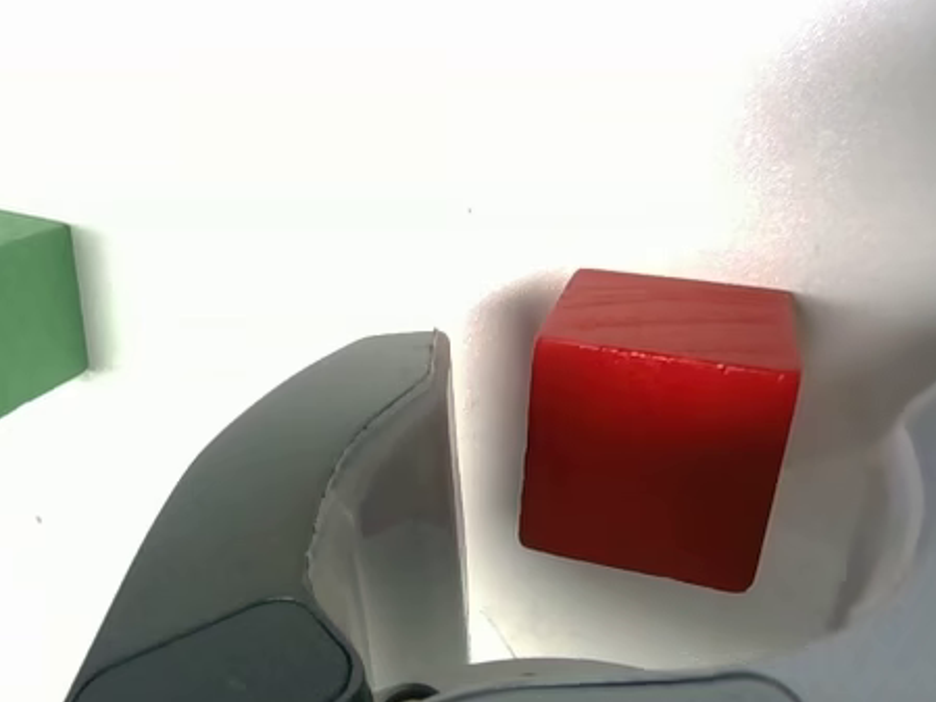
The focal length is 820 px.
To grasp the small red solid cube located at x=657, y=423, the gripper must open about 0.040 metres.
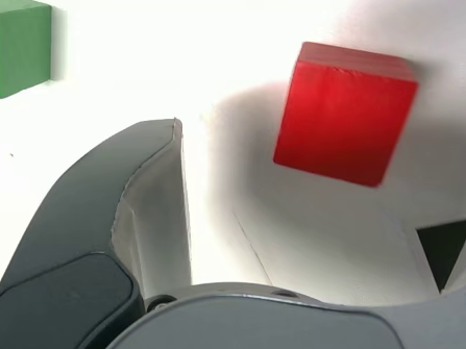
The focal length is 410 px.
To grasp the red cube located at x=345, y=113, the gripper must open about 0.040 metres.
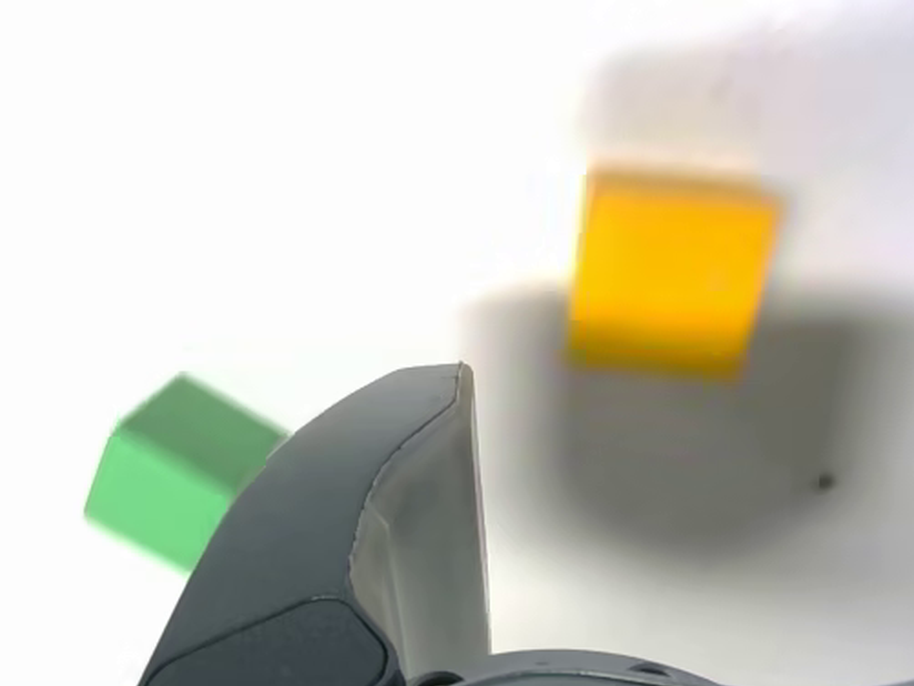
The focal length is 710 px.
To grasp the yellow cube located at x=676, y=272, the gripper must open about 0.041 metres.
